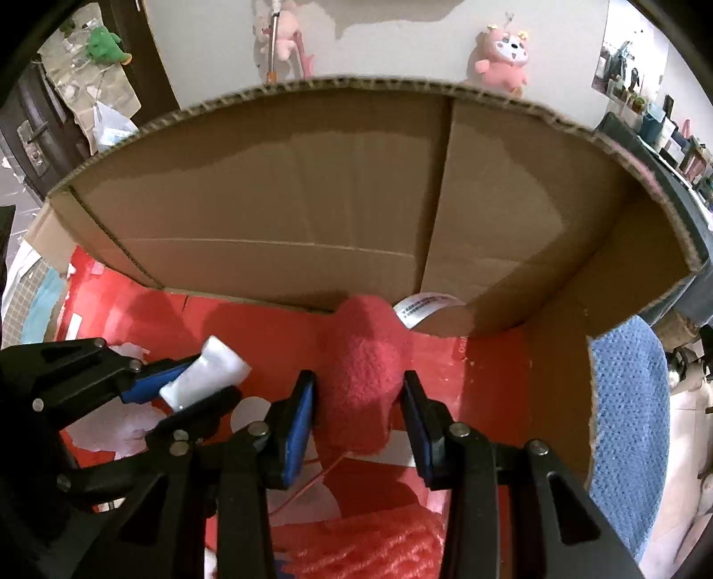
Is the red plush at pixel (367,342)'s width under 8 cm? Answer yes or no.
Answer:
yes
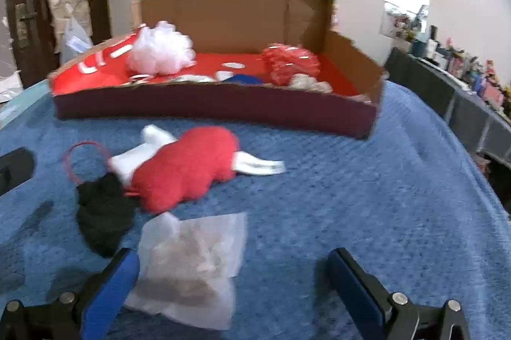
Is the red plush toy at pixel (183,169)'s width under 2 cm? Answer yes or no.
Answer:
no
